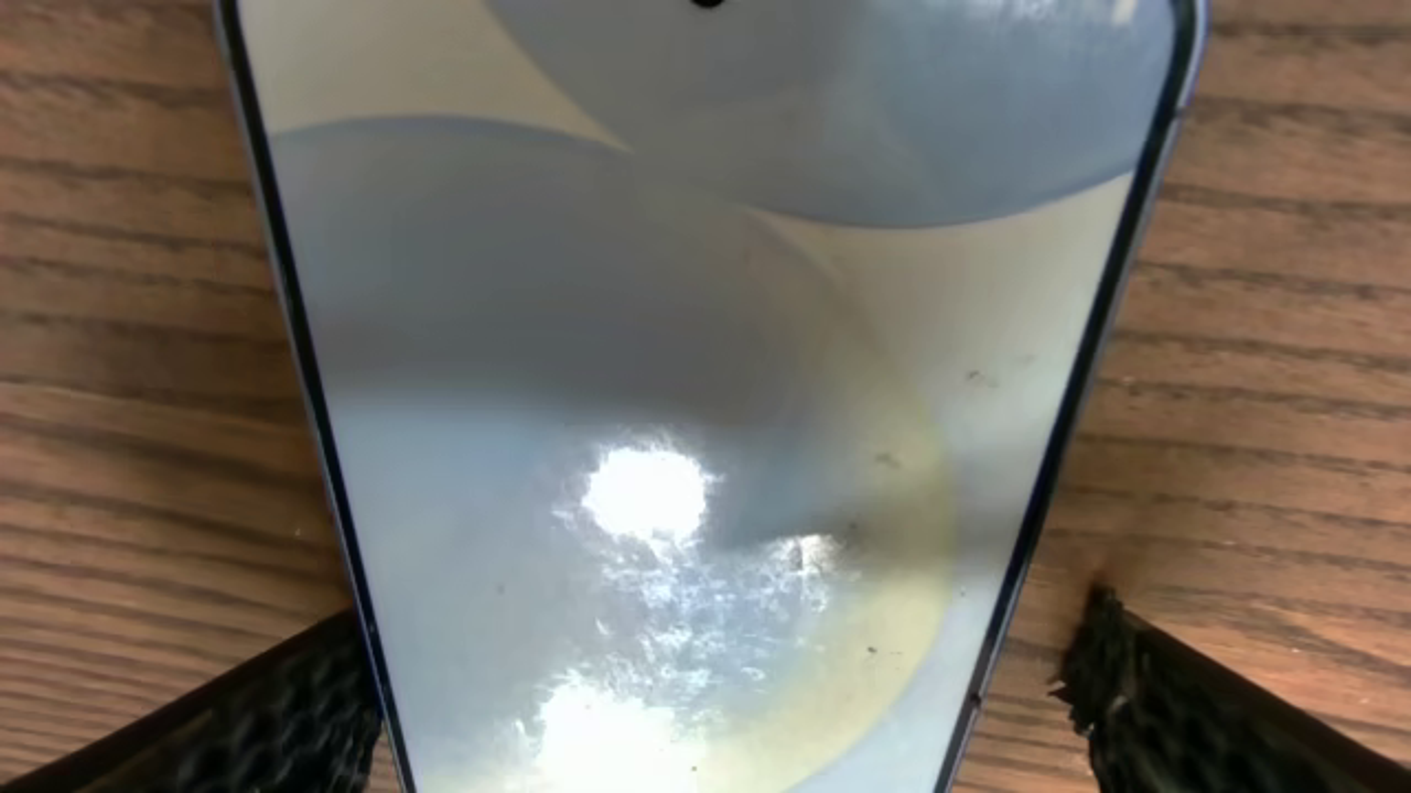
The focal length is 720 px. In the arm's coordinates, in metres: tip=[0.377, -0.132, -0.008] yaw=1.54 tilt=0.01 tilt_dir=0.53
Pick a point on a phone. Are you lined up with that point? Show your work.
Phone: at (702, 243)
Going straight down, the gripper lands at: (700, 651)
Error right in the image ≈ -0.001 m
Error up in the image ≈ 0.055 m
Image right, in the arm's axes = (cos(yaw), sin(yaw)) = (cos(1.54), sin(1.54)) = (0.031, 1.000)
Image up, in the arm's axes = (-sin(yaw), cos(yaw)) = (-1.000, 0.031)
Move = error right · image right + error up · image up = -0.001 · (0.031, 1.000) + 0.055 · (-1.000, 0.031) = (-0.055, 0.001) m
New position = tip + move = (0.377, -0.132) + (-0.055, 0.001) = (0.322, -0.131) m
Distance to move = √((-0.055)² + 0.001²) = 0.055 m
Lined up (within 0.02 m)? 0.055 ≥ 0.02, so no
